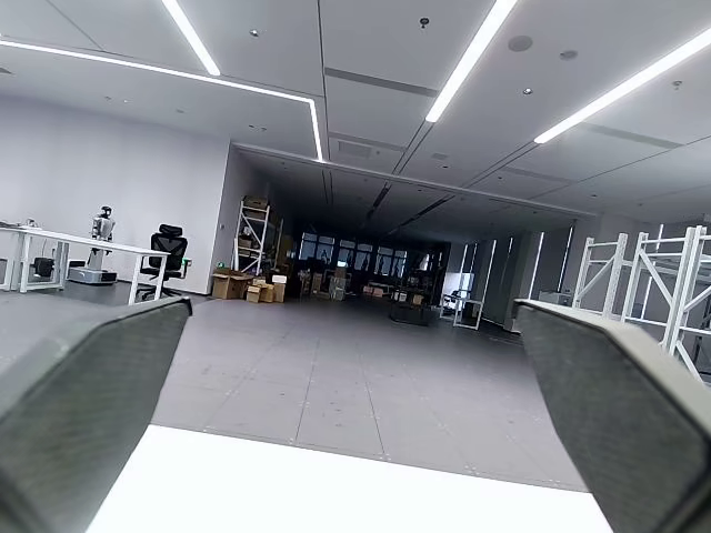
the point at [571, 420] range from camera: 7.1 centimetres
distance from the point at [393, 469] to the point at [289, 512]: 14.7 centimetres
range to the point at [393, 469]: 42.4 centimetres
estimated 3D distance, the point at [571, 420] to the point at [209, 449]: 43.1 centimetres
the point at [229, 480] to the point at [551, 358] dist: 38.5 centimetres
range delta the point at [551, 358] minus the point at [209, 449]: -32.4 centimetres
